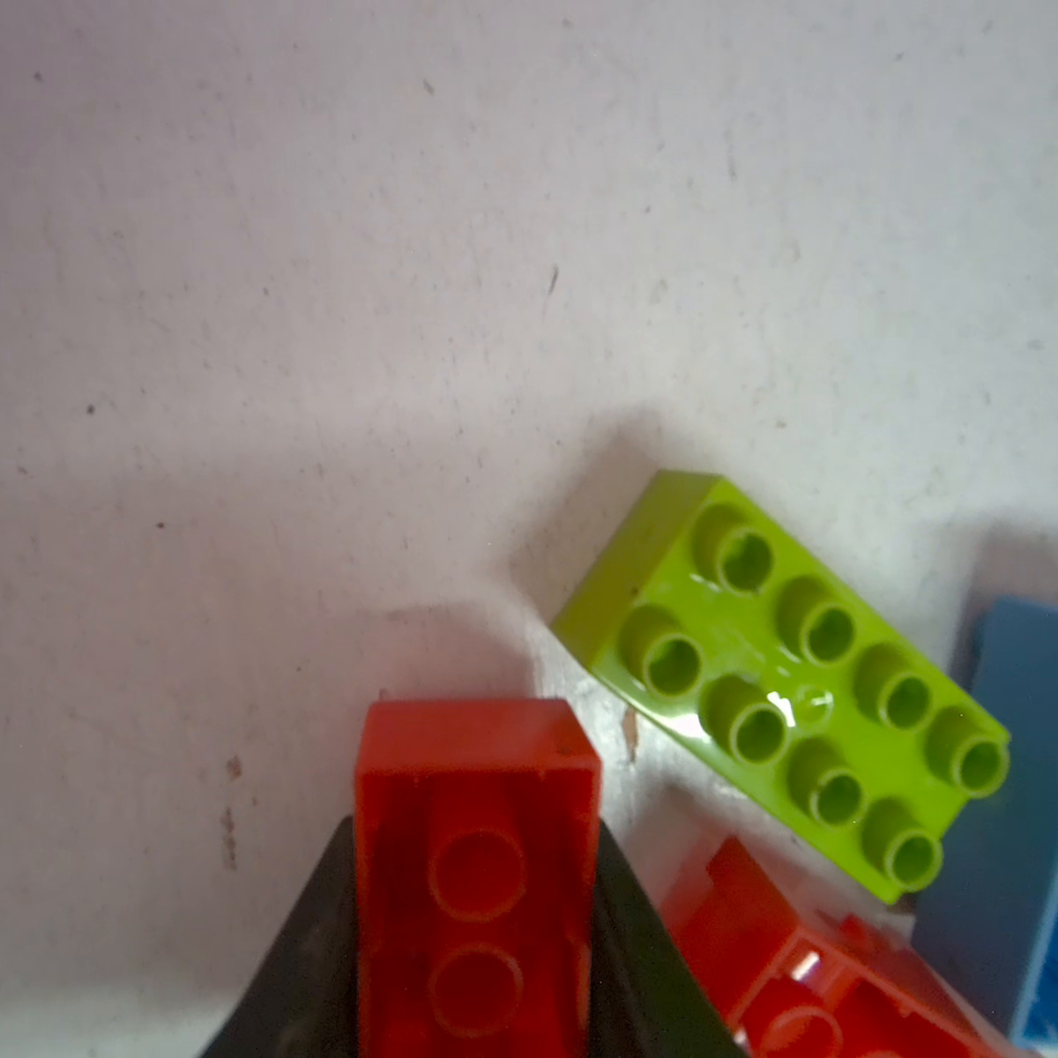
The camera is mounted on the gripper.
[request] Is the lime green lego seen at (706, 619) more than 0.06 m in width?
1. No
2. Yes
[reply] 1. No
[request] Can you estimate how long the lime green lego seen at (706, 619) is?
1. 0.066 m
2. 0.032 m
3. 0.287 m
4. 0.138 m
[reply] 1. 0.066 m
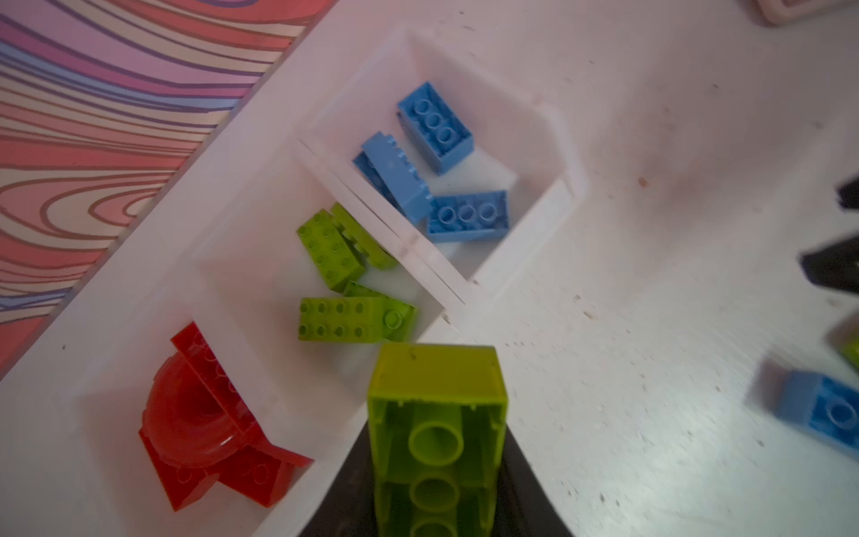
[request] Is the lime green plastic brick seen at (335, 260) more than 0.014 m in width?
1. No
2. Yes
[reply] 2. Yes
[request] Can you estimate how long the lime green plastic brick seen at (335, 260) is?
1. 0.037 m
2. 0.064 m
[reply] 2. 0.064 m
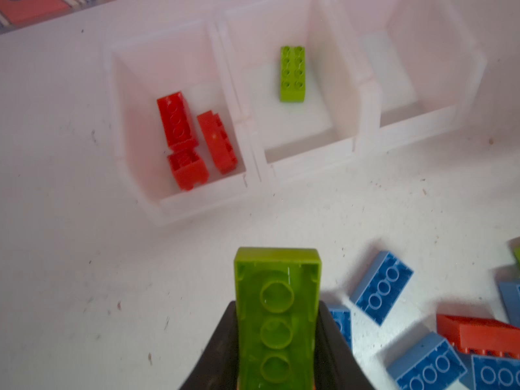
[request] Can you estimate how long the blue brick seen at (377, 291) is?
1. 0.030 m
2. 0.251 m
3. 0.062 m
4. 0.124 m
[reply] 3. 0.062 m
